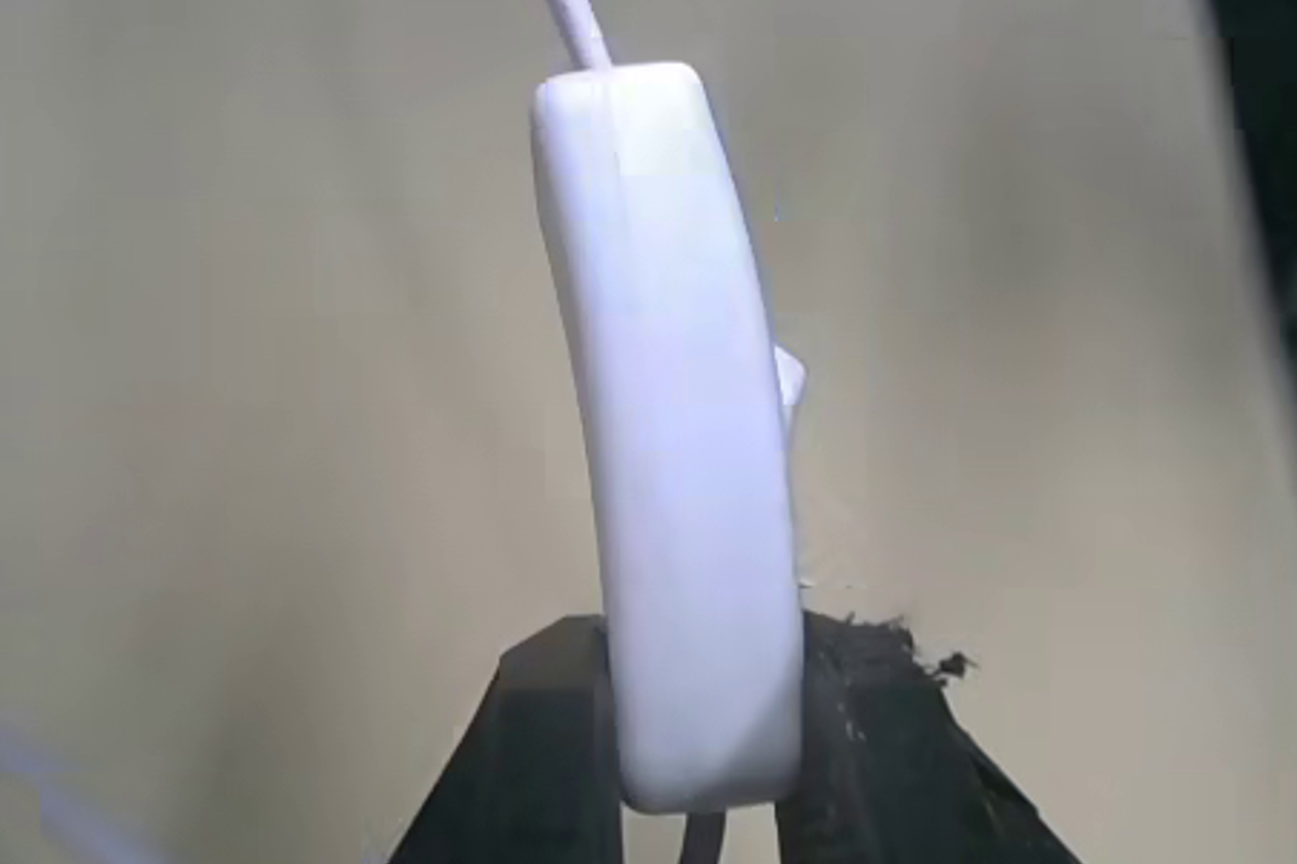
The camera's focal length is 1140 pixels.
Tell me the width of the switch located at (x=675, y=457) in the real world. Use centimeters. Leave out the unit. 1.4
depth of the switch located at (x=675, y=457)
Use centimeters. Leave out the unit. 8.1
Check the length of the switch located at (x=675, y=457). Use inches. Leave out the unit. 2.2
